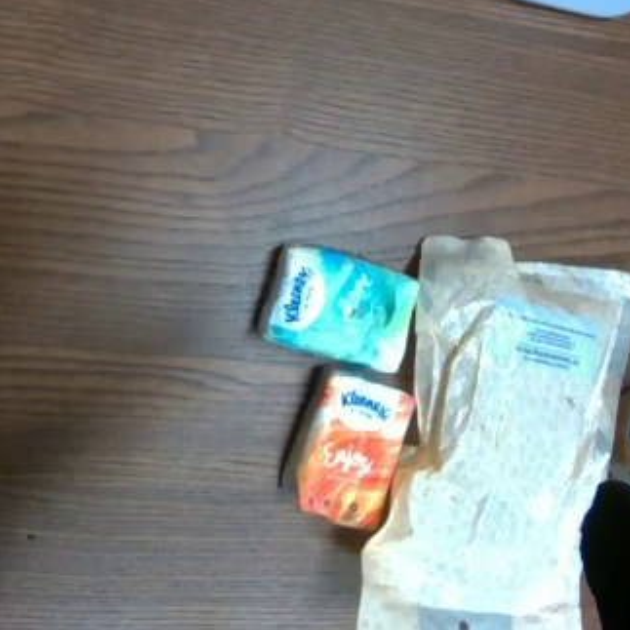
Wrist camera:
How far is the white pouch located at x=521, y=324 in front of your fingers, counting only the direction they point?
9 inches

What's the sideways correction so the jaws line up with the white pouch located at x=521, y=324?
Right by 5 inches

